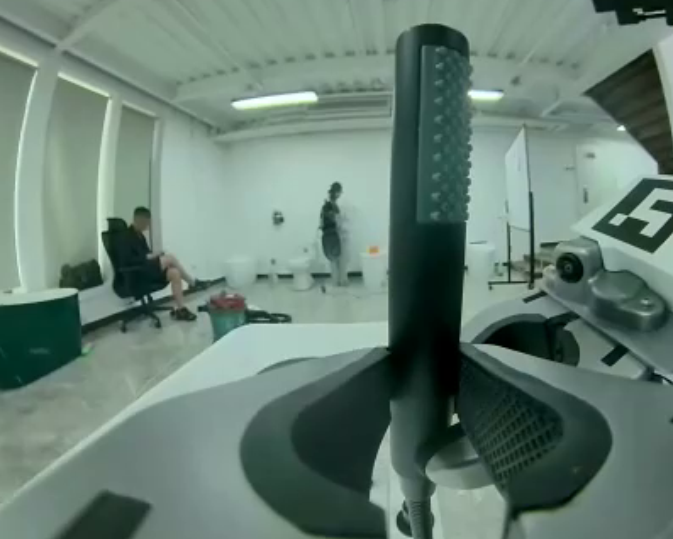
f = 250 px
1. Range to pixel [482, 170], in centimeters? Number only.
364.6
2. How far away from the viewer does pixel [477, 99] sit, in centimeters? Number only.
298.5
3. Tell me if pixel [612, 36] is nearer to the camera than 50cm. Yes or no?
No
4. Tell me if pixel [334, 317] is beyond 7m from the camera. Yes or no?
No
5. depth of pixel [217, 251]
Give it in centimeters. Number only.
464.4
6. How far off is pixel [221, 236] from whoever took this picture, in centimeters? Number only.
470.0
